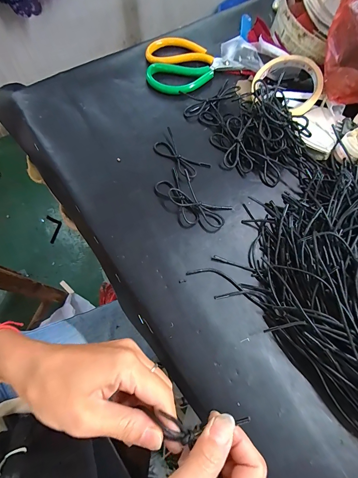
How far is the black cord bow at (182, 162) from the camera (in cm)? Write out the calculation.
Edge pixels: (167, 127), (210, 167)
True span ≈ 7.7 cm
Apparent span = √((210 − 167)² + (167 − 127)²) = 59 px
Focal length ≈ 250 px
Depth = focal length × true span / apparent span = 250 × 7.7 / 59 = 32.6 cm
